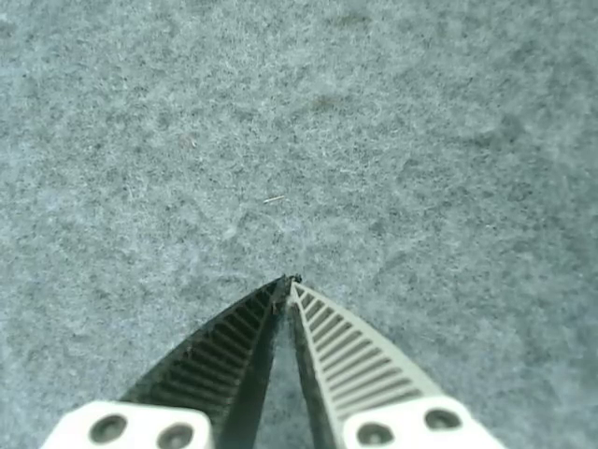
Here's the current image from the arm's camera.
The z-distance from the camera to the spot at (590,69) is 0.13 meters.
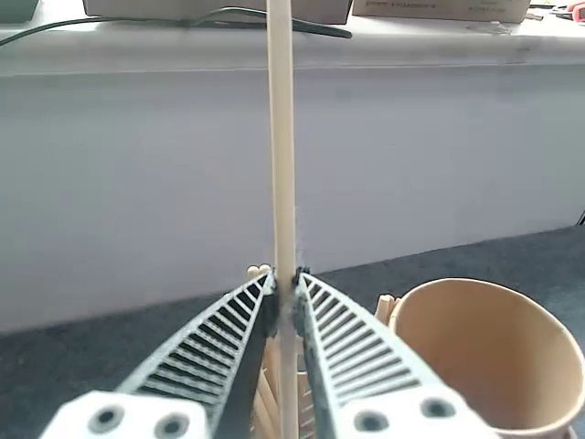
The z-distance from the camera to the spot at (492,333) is 0.20 meters.
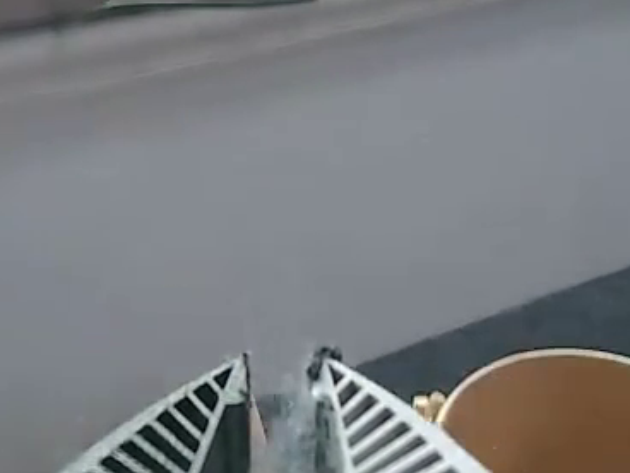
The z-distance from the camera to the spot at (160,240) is 0.42 meters.
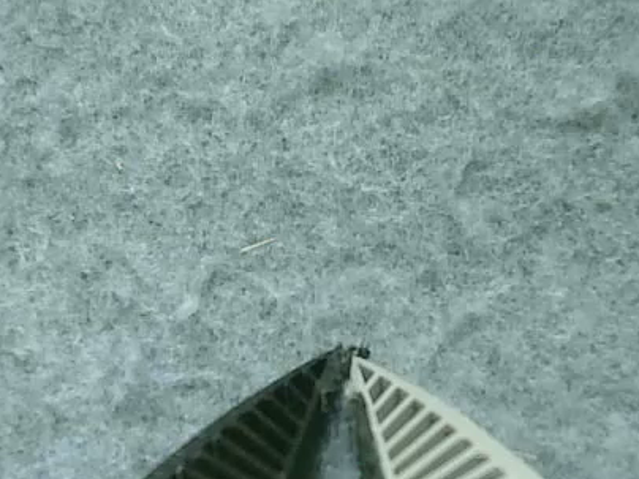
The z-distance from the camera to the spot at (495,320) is 0.13 meters.
